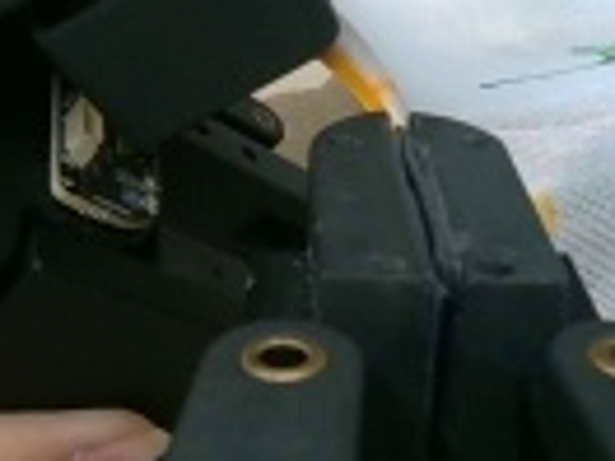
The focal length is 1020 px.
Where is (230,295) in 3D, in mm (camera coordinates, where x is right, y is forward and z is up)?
(-8, 109, -7)

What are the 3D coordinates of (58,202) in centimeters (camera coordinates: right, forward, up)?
(-2.3, 9.4, 0.3)

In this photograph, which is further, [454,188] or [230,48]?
[454,188]

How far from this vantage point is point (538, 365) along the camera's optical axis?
3.68 inches

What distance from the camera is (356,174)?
11.6 centimetres

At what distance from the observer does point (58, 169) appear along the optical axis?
95mm

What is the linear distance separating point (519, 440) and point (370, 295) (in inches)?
0.81

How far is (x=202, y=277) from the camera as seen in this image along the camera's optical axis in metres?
0.11

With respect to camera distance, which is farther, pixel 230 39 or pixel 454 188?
pixel 454 188

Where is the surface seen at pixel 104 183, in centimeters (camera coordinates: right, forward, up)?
(-2.0, 9.9, 0.5)

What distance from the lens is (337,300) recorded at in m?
0.10

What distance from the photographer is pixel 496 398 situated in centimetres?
9.9

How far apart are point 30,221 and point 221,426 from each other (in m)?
0.03

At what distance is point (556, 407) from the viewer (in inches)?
3.45

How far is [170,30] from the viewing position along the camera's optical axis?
0.09 meters

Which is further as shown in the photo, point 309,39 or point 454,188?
point 454,188

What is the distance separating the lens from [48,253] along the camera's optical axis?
9.0cm

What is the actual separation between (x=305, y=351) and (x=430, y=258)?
0.71 inches

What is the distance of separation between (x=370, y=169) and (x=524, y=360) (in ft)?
0.10
